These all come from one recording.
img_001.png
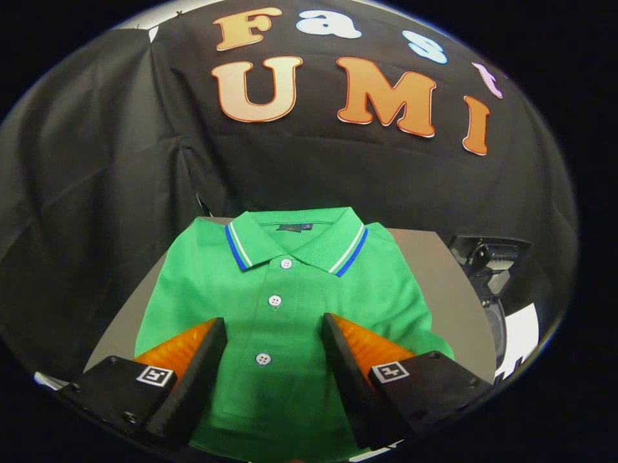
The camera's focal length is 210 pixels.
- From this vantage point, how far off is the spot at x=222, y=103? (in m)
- Looks like 0.576 meters.
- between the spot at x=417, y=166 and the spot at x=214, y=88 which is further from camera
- It's the spot at x=417, y=166.
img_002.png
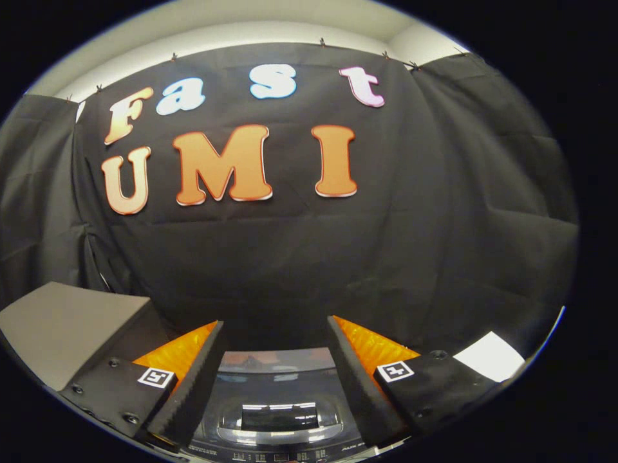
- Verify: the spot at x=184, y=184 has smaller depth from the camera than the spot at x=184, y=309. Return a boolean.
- True
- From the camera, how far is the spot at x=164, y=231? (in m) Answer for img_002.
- Roughly 0.712 meters from the viewpoint.
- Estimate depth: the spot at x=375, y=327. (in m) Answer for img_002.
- It's about 0.947 meters away.
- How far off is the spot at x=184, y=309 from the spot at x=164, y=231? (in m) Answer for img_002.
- The distance is about 0.470 meters.
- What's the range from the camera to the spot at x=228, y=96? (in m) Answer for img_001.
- Approximately 0.558 meters.
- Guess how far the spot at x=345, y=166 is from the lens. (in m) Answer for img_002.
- Roughly 0.753 meters from the viewpoint.
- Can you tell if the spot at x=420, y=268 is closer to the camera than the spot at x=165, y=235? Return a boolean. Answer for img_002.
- False
